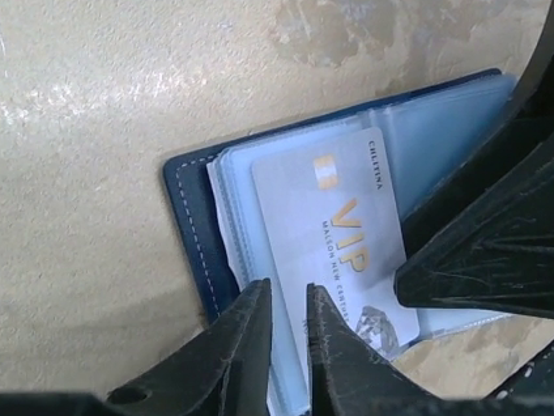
Roughly how far is the spot at pixel x=162, y=29 from the spot at pixel x=535, y=155 in the actual scene?
Answer:
roughly 118 millimeters
what is distance of the spot at pixel x=18, y=229 to the camera
Answer:
roughly 140 millimeters
How far from the spot at pixel x=68, y=86 is the spot at pixel x=18, y=229?
Answer:
roughly 41 millimeters
What is the depth value of the spot at pixel x=535, y=155?
Answer:
roughly 145 millimeters
